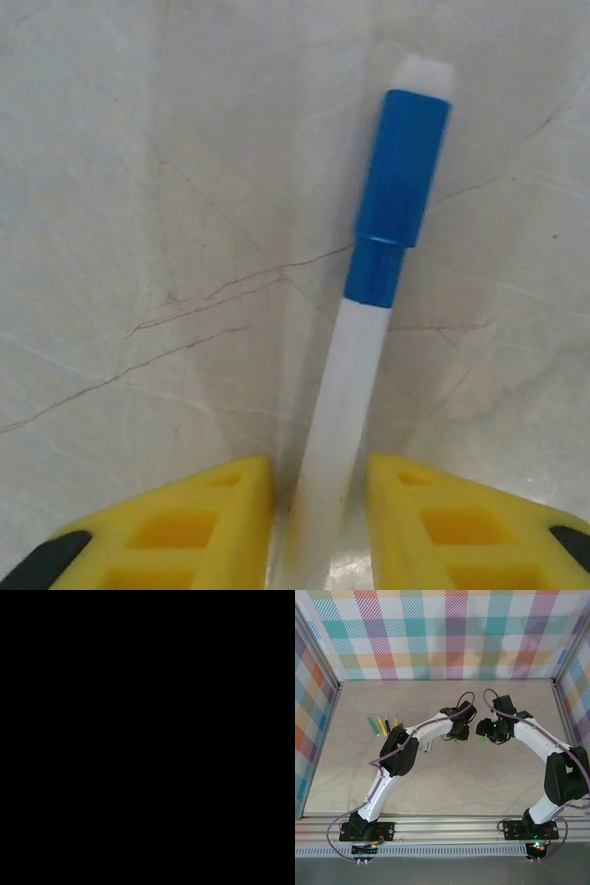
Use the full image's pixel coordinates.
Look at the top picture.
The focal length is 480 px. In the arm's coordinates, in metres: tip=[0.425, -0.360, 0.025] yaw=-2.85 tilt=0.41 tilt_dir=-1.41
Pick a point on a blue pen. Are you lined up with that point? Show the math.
Blue pen: pixel (337, 407)
Where the gripper would land: (319, 479)
Error right in the picture ≈ 0.002 m
Error up in the picture ≈ 0.015 m
Picture right, in the arm's axes = (cos(yaw), sin(yaw)) = (cos(-2.85), sin(-2.85)) = (-0.958, -0.287)
Picture up, in the arm's axes = (-sin(yaw), cos(yaw)) = (0.287, -0.958)
Move = error right × picture right + error up × picture up = 0.002 × (-0.958, -0.287) + 0.015 × (0.287, -0.958) = (0.002, -0.015) m
New position = tip + move = (0.425, -0.360) + (0.002, -0.015) = (0.427, -0.375) m
Distance to move = √(0.002² + (-0.015)²) = 0.015 m
Lined up (within 0.02 m)? 0.015 < 0.02, so yes
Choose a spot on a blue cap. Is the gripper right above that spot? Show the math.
Blue cap: pixel (402, 172)
Where the gripper would land: (319, 479)
Error right in the picture ≈ 0.013 m
Error up in the picture ≈ 0.056 m
Picture right, in the arm's axes = (cos(yaw), sin(yaw)) = (cos(-2.85), sin(-2.85)) = (-0.958, -0.287)
Picture up, in the arm's axes = (-sin(yaw), cos(yaw)) = (0.287, -0.958)
Move = error right × picture right + error up × picture up = 0.013 × (-0.958, -0.287) + 0.056 × (0.287, -0.958) = (0.004, -0.057) m
New position = tip + move = (0.425, -0.360) + (0.004, -0.057) = (0.429, -0.417) m
Distance to move = √(0.004² + (-0.057)²) = 0.057 m
Lined up (within 0.02 m)? 0.057 ≥ 0.02, so no
